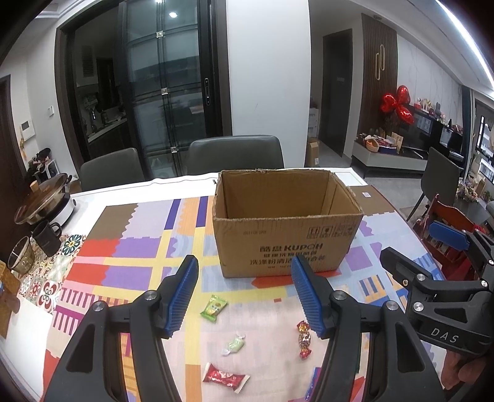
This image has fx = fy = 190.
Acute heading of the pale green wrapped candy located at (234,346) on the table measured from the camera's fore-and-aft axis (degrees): 39
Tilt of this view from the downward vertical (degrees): 55
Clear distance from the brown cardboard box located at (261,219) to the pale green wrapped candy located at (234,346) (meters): 0.111
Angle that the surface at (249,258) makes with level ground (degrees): 89
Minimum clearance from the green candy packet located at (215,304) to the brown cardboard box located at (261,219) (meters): 0.041
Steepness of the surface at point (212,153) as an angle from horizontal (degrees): 62
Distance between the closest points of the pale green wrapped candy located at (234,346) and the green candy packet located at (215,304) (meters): 0.045
